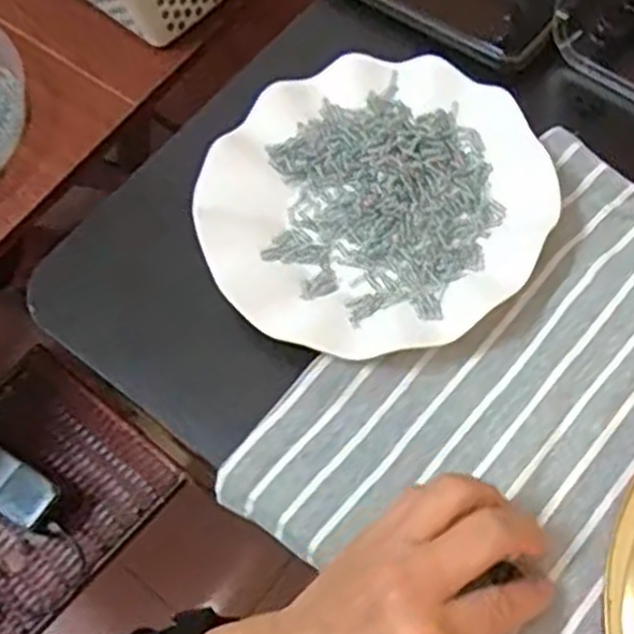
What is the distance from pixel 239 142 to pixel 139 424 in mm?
499

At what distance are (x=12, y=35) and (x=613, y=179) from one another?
2.154ft

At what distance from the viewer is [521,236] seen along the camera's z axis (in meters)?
0.395

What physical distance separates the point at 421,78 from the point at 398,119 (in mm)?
31

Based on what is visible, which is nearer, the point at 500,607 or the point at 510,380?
the point at 500,607

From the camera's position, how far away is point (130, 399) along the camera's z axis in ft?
2.882

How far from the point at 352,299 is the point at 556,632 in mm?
196

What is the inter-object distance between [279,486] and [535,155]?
0.220 meters

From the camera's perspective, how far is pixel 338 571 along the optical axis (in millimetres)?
322

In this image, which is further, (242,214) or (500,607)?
(242,214)

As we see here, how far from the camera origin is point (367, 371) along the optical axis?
39.6 cm

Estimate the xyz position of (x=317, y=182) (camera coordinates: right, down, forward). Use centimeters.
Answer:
(0.3, -7.4, 45.3)

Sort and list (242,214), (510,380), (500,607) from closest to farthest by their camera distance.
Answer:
(500,607), (510,380), (242,214)

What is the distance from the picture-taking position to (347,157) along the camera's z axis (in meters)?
0.452

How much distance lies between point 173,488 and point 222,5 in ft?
1.639

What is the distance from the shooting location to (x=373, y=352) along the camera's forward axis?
1.281 feet

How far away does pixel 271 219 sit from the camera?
44.6cm

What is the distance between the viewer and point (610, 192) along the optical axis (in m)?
0.418

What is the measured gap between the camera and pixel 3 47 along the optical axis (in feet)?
2.828

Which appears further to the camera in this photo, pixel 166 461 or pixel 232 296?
pixel 166 461

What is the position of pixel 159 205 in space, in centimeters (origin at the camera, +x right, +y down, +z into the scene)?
(-15.9, -11.3, 88.0)

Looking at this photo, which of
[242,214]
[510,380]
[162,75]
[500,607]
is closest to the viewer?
[500,607]

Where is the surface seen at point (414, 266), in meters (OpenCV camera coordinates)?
(0.054, -0.026, 0.417)
